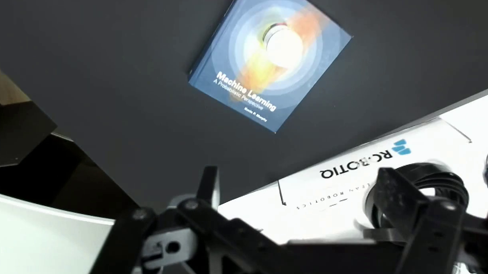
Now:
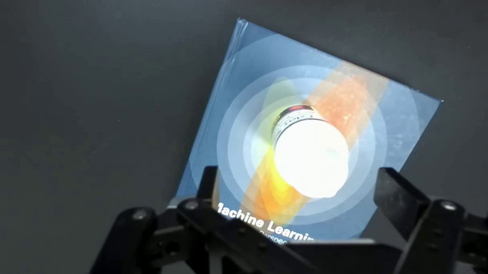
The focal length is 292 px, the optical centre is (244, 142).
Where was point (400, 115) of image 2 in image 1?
[331, 40]
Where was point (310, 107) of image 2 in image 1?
[287, 25]
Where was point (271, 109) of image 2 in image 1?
[266, 22]
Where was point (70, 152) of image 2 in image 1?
[126, 25]
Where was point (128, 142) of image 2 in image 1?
[169, 26]
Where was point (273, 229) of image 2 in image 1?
[251, 95]
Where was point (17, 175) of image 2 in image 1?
[84, 34]
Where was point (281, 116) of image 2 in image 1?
[271, 27]
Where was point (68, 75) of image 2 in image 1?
out of view
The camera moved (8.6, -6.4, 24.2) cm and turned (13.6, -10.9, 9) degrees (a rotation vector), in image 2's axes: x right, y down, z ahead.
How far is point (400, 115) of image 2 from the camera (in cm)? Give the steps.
Same point in image 1: (331, 40)
Lens distortion: small
Corrected for the turn = (331, 40) rotated by (-13.6, 10.9, -9) degrees = (376, 92)
Parallax in x = 376 - 400 = -24 px
Pixels from centre = 376 - 244 = 132 px
Depth = (focal length · move right - pixels from centre · move ahead) / parallax = (292 · 8.6 - 132 · 24.2) / (-24) = (2511.2 - 3194.4) / (-24) = -683.2 / (-24) = 28.5 cm
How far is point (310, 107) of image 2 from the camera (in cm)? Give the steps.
Same point in image 1: (287, 25)
Lens distortion: small
Corrected for the turn = (287, 25) rotated by (-13.6, 10.9, -9) degrees = (328, 87)
Parallax in y = 87 - 107 = -20 px
Pixels from centre = 87 - 142 = -55 px
Depth = (focal length · move down - pixels from centre · move ahead) / parallax = (292 · (-6.4) - (-55) · 24.2) / (-20) = (-1868.8 - (-1331)) / (-20) = -537.8 / (-20) = 26.9 cm
